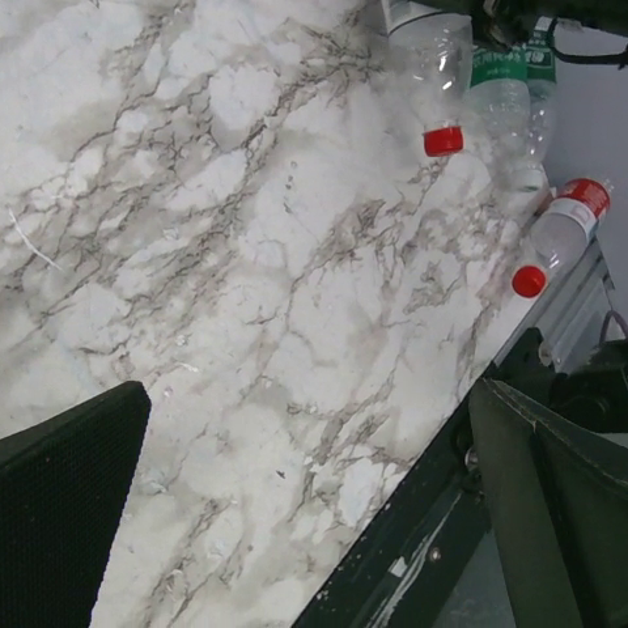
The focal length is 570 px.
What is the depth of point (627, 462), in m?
0.089
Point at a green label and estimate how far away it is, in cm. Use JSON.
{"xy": [508, 71], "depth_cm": 54.9}
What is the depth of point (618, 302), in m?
0.801
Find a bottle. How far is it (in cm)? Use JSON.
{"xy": [432, 39], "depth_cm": 52.5}
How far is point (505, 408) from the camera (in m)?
0.123
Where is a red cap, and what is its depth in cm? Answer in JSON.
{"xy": [442, 140], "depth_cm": 48.3}
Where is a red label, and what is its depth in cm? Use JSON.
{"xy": [585, 190], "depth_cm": 66.2}
